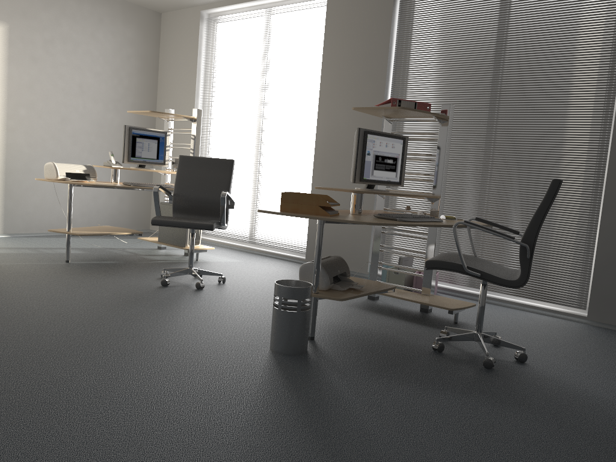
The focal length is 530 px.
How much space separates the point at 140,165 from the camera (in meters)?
5.53

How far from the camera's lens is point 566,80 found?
14.0 feet

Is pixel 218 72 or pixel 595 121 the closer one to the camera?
pixel 595 121

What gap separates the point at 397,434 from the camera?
2045 millimetres

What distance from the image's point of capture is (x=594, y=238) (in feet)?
13.7

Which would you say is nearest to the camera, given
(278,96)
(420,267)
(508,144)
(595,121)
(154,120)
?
(595,121)

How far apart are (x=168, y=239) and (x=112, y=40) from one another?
2.93 metres

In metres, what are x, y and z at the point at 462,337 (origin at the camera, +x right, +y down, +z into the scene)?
(0.91, 0.62, 3.13)

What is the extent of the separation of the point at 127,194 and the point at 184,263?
7.83 feet

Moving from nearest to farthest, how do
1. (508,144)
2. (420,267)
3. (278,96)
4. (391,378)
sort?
1. (391,378)
2. (508,144)
3. (420,267)
4. (278,96)

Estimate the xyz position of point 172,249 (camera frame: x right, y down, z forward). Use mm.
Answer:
(-1541, 215, 6061)

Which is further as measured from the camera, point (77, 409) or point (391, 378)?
point (391, 378)

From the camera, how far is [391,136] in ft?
12.4

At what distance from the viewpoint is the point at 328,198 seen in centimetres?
330

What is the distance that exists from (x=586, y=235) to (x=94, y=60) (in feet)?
19.0

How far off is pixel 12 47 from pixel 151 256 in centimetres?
280

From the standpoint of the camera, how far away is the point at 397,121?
13.7 ft

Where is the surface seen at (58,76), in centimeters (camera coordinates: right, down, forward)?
(-293, -181, 626)

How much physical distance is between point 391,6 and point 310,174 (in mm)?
1859

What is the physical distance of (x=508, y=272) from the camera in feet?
10.2

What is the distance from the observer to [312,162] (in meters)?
5.98

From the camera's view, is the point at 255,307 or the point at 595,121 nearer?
the point at 255,307

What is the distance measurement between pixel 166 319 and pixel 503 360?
2027 mm
